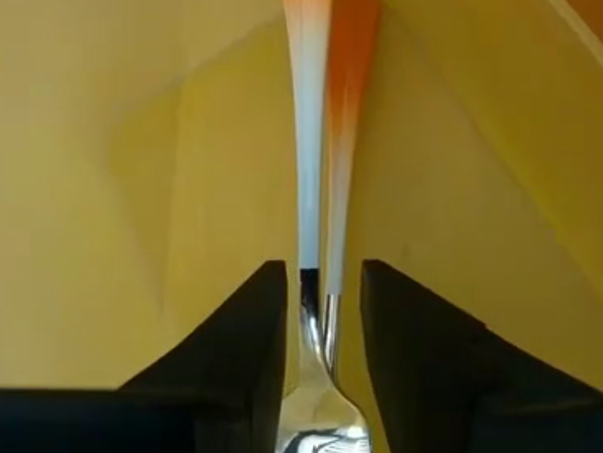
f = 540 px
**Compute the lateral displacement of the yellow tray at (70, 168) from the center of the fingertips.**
8.1 centimetres left to line up with the yellow tray at (70, 168).

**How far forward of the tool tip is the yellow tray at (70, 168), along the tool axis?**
Still 8.2 centimetres.

